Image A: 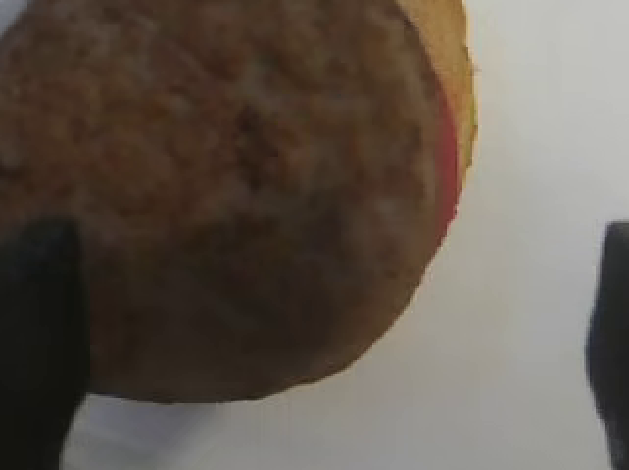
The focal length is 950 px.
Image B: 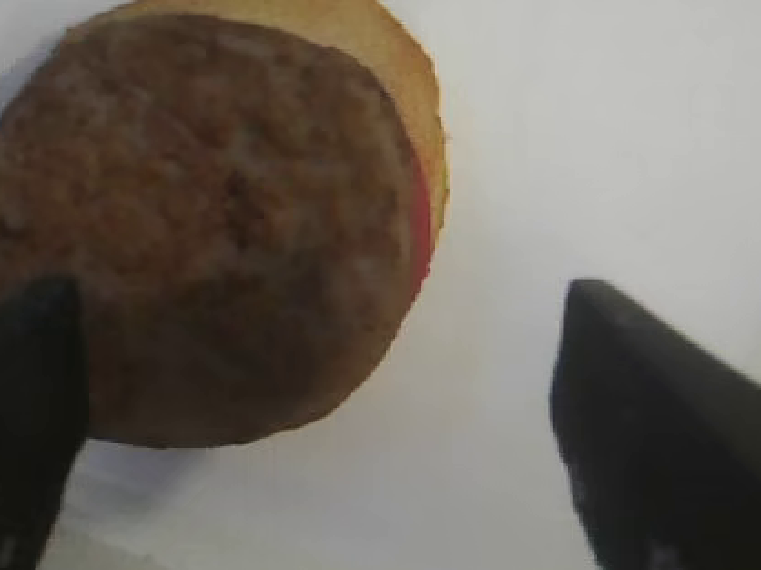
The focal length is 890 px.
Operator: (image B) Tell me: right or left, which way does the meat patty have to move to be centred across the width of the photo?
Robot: right
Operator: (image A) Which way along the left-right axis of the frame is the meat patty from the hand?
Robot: left
